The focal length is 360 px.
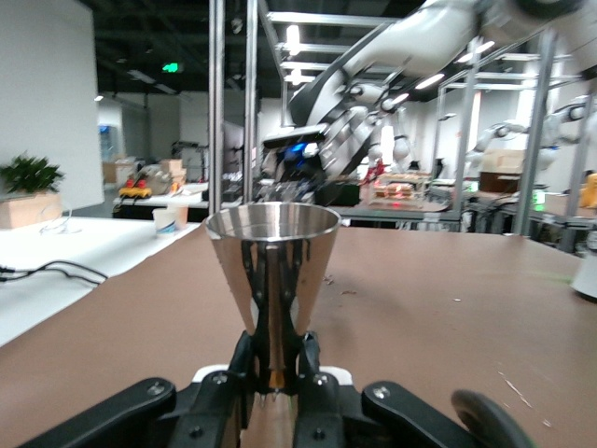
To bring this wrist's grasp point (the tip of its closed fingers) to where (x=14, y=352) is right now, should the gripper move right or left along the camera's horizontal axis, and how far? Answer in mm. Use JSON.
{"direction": "left", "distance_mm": 348}

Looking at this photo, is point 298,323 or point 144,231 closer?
point 298,323

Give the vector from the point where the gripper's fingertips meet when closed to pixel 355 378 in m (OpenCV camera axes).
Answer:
(0.075, 0.115, 0.261)

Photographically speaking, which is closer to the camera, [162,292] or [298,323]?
[298,323]

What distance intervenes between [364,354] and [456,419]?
5.61 inches

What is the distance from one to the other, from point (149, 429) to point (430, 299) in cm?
65.7

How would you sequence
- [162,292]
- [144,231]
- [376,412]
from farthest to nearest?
[144,231] → [162,292] → [376,412]

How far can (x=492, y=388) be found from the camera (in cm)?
41.6

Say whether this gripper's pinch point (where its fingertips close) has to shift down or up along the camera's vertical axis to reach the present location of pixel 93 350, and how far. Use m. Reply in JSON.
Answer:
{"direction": "down", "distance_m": 0.095}

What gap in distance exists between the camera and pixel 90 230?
3.870ft

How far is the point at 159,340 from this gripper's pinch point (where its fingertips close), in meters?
0.387

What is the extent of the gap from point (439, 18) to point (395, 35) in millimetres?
66

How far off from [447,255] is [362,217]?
0.930 m

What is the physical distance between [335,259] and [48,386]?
0.669 meters

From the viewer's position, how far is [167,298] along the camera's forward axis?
0.637 metres

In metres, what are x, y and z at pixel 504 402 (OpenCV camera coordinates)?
(0.222, 0.191, 0.392)

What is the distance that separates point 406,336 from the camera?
21.04 inches

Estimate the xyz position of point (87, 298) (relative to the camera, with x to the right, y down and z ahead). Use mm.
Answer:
(-371, 122, 622)

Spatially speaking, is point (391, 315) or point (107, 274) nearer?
point (391, 315)

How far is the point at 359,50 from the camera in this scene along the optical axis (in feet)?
1.876

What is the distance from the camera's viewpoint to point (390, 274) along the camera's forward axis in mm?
825

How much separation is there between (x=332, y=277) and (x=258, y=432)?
2.149 feet

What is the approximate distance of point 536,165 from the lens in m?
1.293

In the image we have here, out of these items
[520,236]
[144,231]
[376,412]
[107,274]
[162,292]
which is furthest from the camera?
[520,236]

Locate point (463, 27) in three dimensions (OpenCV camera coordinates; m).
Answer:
(0.244, -0.302, 0.540)

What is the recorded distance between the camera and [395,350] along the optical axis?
493mm

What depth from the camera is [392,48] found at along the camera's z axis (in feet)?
1.813
